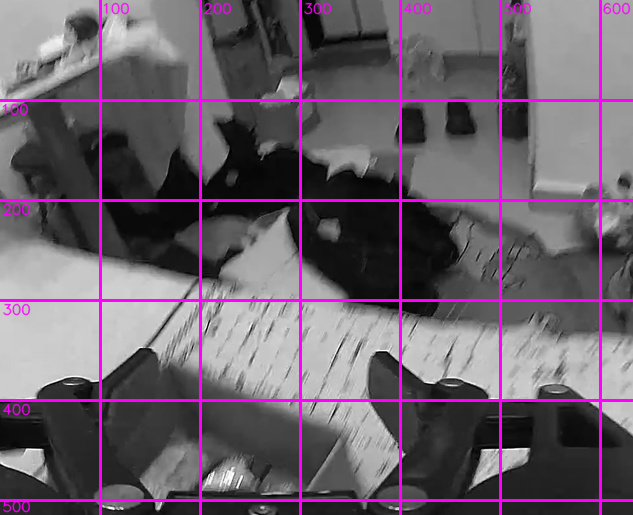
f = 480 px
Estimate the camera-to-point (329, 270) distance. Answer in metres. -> 1.040 m
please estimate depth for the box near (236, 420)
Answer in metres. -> 0.334 m
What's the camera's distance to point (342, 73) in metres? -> 2.579 m
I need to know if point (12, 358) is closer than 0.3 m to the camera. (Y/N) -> N
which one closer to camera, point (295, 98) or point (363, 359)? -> point (363, 359)
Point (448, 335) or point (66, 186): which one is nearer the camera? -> point (448, 335)
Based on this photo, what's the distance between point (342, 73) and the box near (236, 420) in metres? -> 2.531 m
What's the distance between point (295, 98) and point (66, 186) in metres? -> 1.130 m
